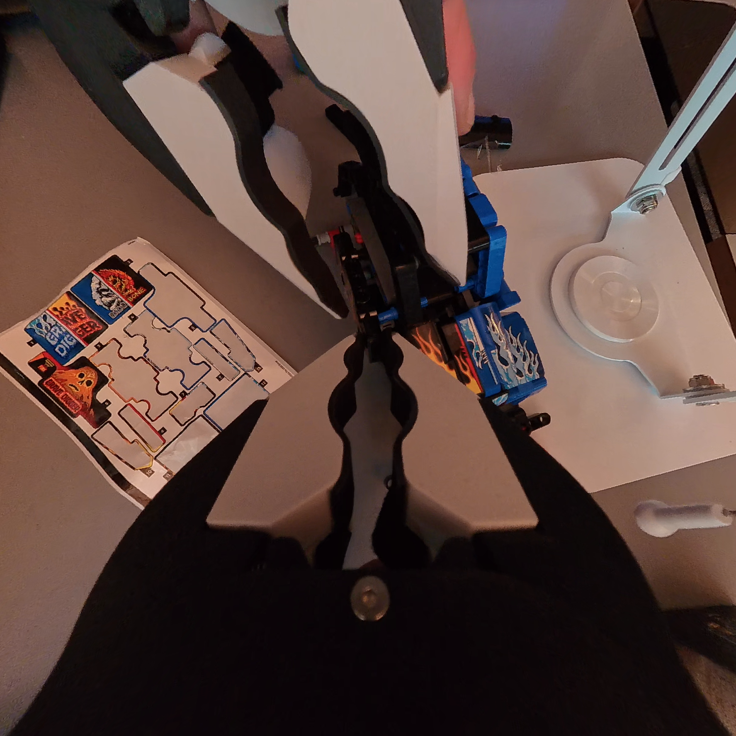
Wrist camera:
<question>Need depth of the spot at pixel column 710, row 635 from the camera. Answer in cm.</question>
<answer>16.0 cm</answer>
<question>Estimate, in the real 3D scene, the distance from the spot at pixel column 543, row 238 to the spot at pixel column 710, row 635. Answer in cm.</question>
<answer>24.0 cm</answer>
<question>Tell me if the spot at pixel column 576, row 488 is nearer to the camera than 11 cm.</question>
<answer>yes</answer>
